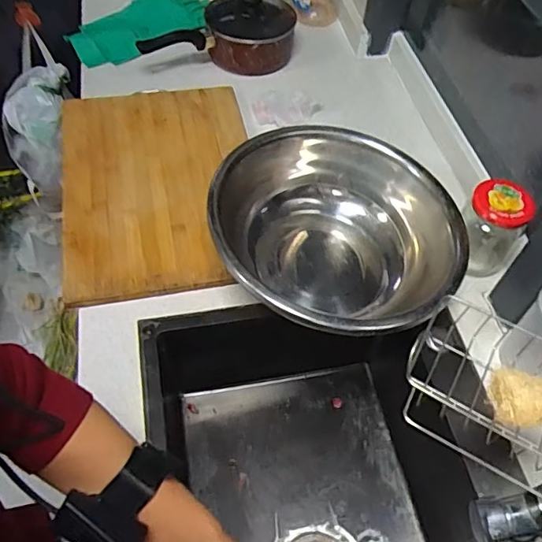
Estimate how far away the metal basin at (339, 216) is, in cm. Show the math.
Endpoints: (209, 228), (466, 228)
Real size ≈ 35.9 cm
Size in pixels = 466 - 209 = 257 px
Focal length ≈ 530 px
Depth = focal length * real size / size in pixels = 530 * 35.9 / 257 = 74.0 cm
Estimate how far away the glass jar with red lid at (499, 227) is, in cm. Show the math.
Endpoints: (520, 185), (466, 273)
Real size ≈ 15.1 cm
Size in pixels = sqrt((520 - 466)^2 + (273 - 185)^2) = 103 px
Depth = focal length * real size / size in pixels = 530 * 15.1 / 103 = 77.7 cm
